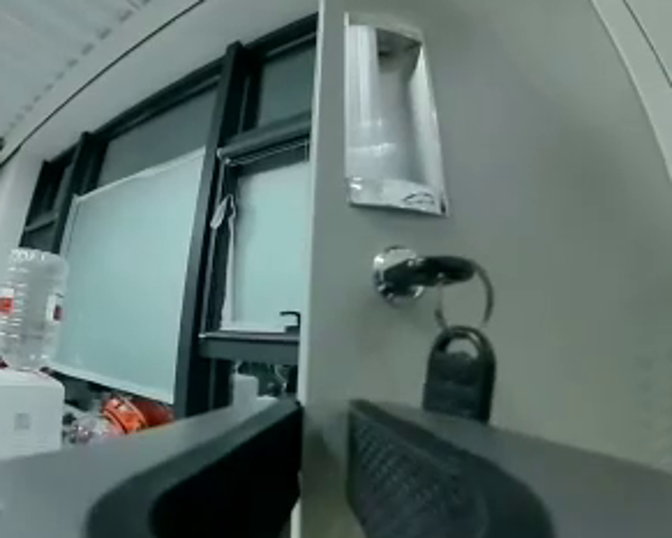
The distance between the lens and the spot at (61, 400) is 102.7 centimetres.
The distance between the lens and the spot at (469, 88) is 15.2 centimetres.
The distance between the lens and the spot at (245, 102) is 162.8 centimetres.
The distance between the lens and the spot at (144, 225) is 175.7 centimetres.
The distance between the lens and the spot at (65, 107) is 202.5 centimetres.
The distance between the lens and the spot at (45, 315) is 108.4 centimetres.
